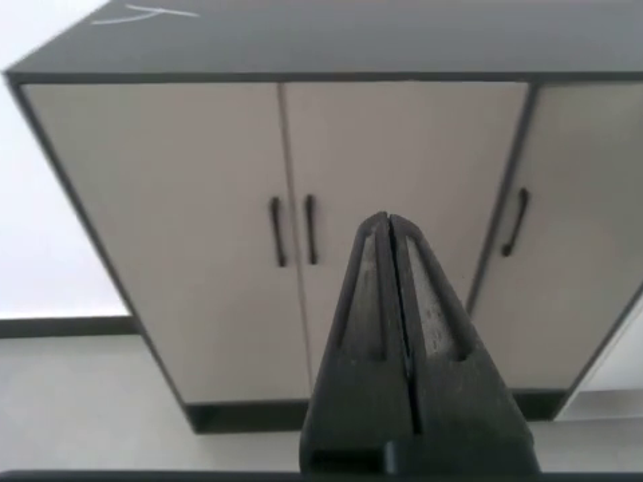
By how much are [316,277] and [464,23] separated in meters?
0.304

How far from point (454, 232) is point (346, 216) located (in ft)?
0.376

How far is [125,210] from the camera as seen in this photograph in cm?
42.5

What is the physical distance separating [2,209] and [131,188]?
514 mm

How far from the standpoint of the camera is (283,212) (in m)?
0.426

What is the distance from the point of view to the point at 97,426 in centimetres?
87.1

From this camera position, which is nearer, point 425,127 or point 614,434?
point 425,127

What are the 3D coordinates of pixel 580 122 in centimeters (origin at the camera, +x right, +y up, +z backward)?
(21.9, 10.0, -35.1)

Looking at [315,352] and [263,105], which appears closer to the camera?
[263,105]

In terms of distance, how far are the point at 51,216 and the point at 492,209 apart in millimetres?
719

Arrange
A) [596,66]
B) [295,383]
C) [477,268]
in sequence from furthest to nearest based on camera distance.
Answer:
[295,383]
[477,268]
[596,66]

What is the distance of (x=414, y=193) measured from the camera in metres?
0.408

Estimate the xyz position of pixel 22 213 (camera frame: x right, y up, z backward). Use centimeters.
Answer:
(-50.4, 4.6, -77.1)

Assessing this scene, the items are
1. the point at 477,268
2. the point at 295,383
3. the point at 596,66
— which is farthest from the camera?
the point at 295,383

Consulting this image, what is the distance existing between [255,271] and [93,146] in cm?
19.5

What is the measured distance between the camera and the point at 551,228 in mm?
437

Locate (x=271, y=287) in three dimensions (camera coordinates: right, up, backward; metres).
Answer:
(-0.056, -0.053, -0.506)

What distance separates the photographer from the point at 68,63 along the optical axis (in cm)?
35.5

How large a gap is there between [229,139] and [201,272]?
17.4cm

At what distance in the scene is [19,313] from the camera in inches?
38.23

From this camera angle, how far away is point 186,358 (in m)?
0.613

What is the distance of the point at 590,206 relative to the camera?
41.6 cm
